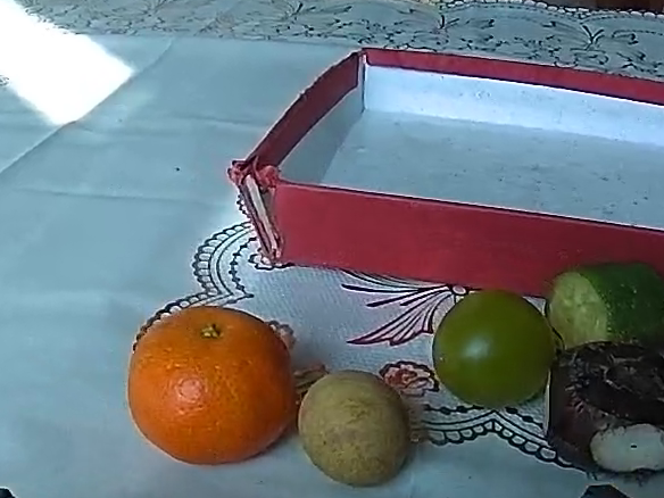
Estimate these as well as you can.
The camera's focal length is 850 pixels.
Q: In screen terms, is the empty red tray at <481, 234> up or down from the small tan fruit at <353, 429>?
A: up
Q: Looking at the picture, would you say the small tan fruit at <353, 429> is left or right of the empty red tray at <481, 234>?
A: left
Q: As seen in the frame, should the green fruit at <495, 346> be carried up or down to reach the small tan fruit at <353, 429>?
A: down
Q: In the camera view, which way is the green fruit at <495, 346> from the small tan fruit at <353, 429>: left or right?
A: right
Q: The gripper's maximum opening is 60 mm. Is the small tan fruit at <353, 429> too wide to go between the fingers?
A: no
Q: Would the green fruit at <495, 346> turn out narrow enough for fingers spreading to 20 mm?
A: no
